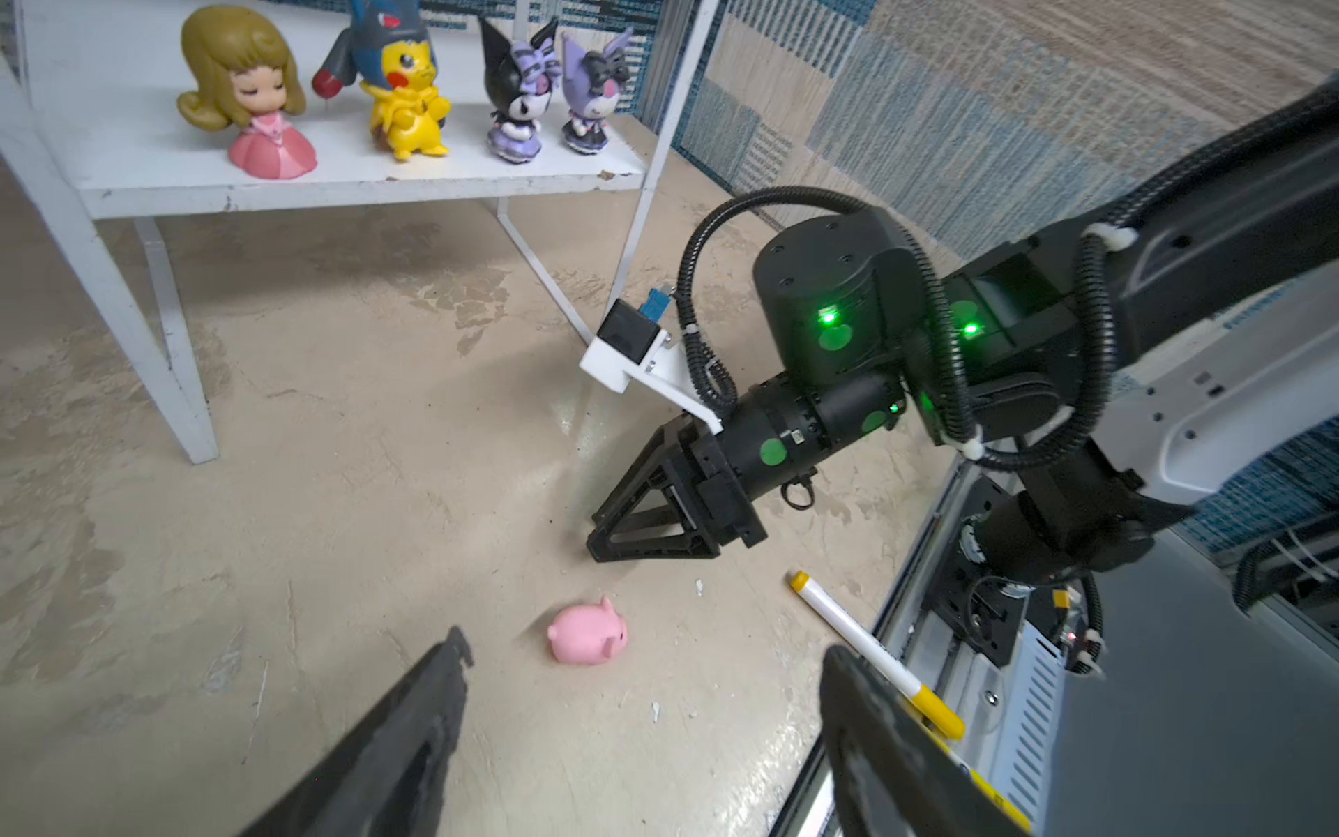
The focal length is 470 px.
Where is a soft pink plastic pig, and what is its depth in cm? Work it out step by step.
Pixel: (588, 632)
Edge pixels: (551, 646), (625, 623)
Size in the image = √((625 − 551)² + (646 − 623)²) = 77 px
Real size ≈ 4.3 cm
Depth = focal length × real size / size in the image = 470 × 4.3 / 77 = 26.2 cm
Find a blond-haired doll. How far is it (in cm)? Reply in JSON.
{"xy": [234, 47], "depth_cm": 17.6}
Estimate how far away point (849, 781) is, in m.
0.083
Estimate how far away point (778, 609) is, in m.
0.342
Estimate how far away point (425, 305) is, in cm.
41.2
